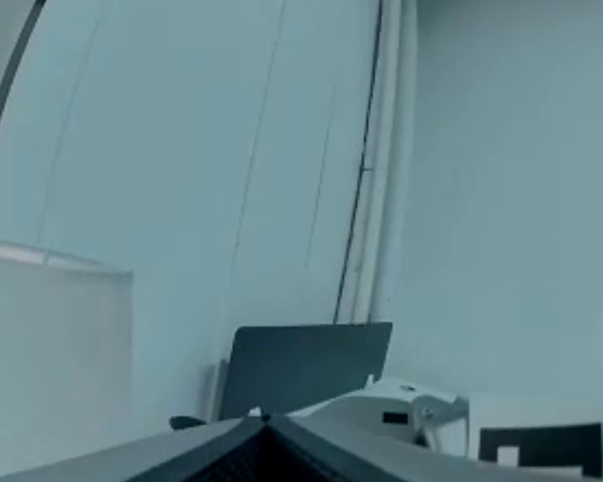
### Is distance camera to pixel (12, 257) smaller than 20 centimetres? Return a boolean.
True

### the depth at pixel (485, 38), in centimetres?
About 124.9 centimetres.

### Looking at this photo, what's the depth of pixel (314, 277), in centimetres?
About 103.2 centimetres.

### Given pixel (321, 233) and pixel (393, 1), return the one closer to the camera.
Pixel (321, 233).

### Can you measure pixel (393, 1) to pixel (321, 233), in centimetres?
About 111.7 centimetres.

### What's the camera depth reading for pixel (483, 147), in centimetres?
About 120.2 centimetres.

